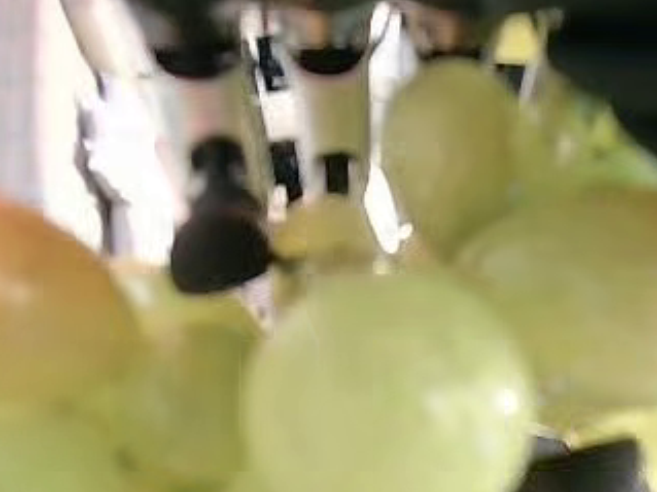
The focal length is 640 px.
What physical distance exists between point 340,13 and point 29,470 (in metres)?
0.065

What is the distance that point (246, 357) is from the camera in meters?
0.083

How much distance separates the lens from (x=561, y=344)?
71 millimetres

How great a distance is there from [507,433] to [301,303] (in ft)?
0.093

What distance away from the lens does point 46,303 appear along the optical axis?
73mm

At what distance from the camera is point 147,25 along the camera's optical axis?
88 millimetres

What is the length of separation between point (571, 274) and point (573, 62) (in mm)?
22

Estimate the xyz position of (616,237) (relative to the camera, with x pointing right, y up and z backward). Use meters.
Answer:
(0.032, 0.001, -0.069)

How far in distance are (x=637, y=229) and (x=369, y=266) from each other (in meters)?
0.036

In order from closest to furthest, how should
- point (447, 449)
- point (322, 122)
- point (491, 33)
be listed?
point (447, 449) < point (491, 33) < point (322, 122)

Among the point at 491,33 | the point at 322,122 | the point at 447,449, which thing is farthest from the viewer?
the point at 322,122

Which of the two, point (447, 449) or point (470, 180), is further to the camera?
point (470, 180)

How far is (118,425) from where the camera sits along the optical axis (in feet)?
0.266

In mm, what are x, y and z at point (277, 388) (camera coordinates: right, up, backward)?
(-5, -15, -68)

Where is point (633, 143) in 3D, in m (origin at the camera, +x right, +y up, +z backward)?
(0.033, 0.011, -0.069)

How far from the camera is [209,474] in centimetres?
8.3

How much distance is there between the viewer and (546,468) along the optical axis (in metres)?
0.113

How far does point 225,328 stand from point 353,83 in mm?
45

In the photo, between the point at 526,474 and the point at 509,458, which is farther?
the point at 526,474

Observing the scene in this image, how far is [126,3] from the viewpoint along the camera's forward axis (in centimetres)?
8.4

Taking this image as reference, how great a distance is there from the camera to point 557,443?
11.1cm

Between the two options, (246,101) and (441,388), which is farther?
(246,101)

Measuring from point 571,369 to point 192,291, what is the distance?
5.2 centimetres
